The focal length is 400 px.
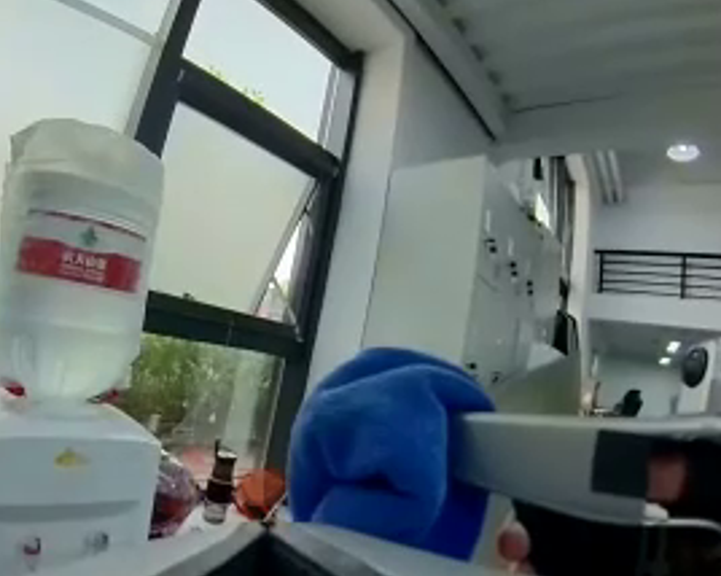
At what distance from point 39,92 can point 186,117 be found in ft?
1.780

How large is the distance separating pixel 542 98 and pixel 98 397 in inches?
118.52

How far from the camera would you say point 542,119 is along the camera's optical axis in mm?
2703

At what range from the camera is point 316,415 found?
0.135 meters

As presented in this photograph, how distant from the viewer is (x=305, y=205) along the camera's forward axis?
188.3cm

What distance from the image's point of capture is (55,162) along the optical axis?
48.9cm

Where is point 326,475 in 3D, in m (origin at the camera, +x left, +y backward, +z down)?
(0.010, -0.132, 0.065)

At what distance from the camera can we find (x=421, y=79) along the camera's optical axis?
2.009 metres

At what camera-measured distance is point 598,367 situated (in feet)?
22.724

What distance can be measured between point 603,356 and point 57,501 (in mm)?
8140

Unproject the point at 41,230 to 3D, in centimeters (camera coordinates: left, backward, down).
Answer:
(45.5, -47.6, -9.6)

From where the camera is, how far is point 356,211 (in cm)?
180.4

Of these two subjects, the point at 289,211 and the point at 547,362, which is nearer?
the point at 289,211

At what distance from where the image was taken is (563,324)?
2.832 m

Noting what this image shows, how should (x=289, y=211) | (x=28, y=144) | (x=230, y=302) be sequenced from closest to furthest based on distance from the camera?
(x=28, y=144), (x=230, y=302), (x=289, y=211)

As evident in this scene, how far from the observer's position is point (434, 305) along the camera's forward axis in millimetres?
1482

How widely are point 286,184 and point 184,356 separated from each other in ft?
2.902

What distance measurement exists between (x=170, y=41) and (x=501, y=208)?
137.1 centimetres

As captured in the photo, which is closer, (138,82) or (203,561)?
(203,561)

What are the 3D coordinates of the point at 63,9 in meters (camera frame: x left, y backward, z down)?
(0.893, -0.961, -0.941)

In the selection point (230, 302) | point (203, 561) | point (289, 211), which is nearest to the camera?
point (203, 561)

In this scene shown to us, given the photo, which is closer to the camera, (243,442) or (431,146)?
(243,442)

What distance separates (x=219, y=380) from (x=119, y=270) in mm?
1195
